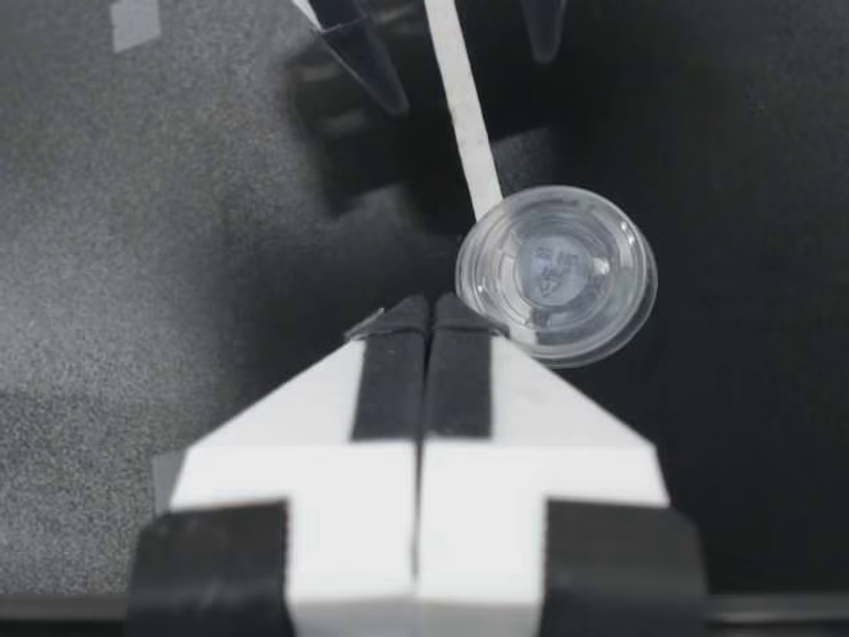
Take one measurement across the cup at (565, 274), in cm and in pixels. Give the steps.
Actual span ≈ 5.0 cm
Endpoints: (487, 214), (638, 331)
Span in the image = √((638 − 487)² + (331 − 214)²) = 191 px
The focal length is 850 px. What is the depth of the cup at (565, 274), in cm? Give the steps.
Distance from the camera = focal length × actual span ÷ span in the image = 850 × 5.0 ÷ 191 = 22.3 cm
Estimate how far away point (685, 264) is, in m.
0.228
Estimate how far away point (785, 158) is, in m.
0.229
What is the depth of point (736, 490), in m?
0.210
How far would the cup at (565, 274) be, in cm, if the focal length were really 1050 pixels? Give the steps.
Distance from the camera = focal length × actual span ÷ span in the image = 1050 × 5.0 ÷ 191 = 27.5 cm
